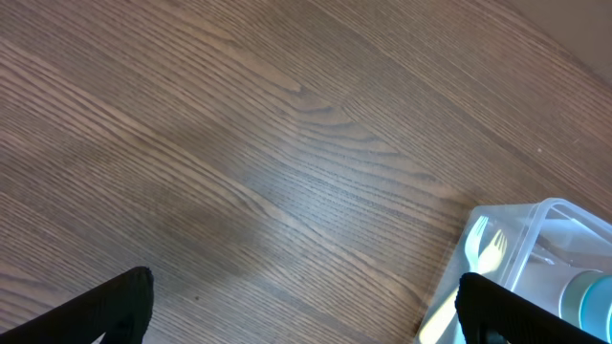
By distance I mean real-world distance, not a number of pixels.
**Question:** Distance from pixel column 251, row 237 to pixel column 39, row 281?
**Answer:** 7.3 inches.

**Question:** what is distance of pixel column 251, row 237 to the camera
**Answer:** 12.2 inches.

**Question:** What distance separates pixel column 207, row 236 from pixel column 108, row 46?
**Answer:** 8.0 inches.

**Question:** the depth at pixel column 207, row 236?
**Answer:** 11.8 inches.

